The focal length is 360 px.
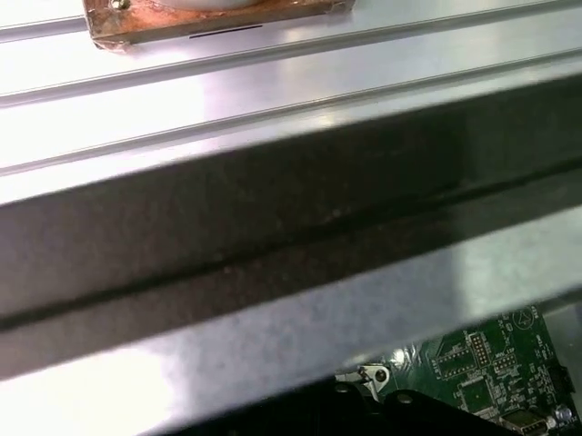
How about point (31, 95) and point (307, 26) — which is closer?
point (31, 95)

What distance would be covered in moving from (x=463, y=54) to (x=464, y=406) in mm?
207

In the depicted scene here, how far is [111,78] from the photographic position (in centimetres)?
19.9

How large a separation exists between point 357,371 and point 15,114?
8.68 inches

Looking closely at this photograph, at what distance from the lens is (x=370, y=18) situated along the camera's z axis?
0.226 m

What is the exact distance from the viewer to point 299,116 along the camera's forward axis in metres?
0.210

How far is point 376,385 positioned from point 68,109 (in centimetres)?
21.5

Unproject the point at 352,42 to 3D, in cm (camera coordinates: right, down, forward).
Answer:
(3.9, -11.1, 22.2)

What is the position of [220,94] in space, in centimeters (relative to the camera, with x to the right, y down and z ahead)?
(-3.9, -7.3, 20.6)

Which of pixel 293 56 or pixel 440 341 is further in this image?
pixel 293 56

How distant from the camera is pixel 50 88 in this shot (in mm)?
194

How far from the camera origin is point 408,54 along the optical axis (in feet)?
0.735

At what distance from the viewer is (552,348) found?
18.9 centimetres

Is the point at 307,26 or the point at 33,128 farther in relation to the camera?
the point at 307,26

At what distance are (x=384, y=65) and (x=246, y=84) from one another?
8.5cm

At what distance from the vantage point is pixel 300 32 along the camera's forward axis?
0.717 ft

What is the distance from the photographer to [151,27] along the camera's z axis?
0.198 m

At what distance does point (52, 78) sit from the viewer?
195 millimetres

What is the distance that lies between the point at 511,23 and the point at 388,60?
0.309ft

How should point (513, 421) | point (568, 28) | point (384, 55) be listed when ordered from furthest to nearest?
1. point (568, 28)
2. point (384, 55)
3. point (513, 421)

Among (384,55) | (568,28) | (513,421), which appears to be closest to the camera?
(513,421)

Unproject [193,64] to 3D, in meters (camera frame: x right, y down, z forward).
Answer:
(-0.055, -0.091, 0.207)

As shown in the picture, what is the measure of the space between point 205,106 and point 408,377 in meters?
0.179
